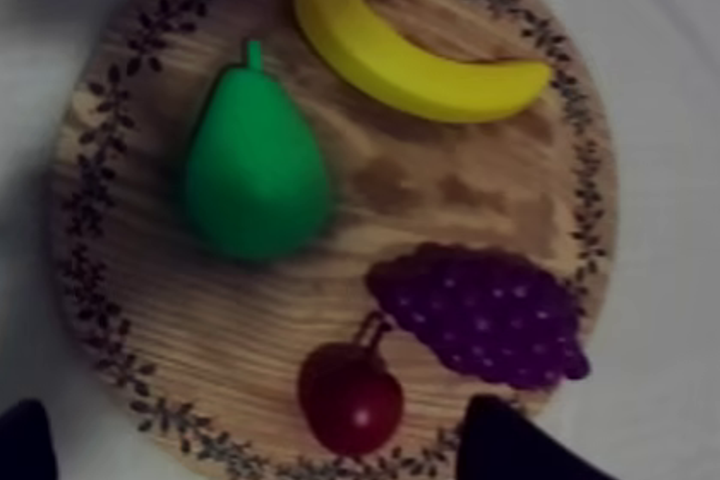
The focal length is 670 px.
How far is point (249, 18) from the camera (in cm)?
29.4
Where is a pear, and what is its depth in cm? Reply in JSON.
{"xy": [258, 186], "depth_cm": 26.4}
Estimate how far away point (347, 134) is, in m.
0.317
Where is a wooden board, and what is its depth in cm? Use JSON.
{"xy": [198, 326], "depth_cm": 30.9}
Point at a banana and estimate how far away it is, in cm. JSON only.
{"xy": [441, 90], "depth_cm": 28.8}
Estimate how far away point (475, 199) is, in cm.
33.8
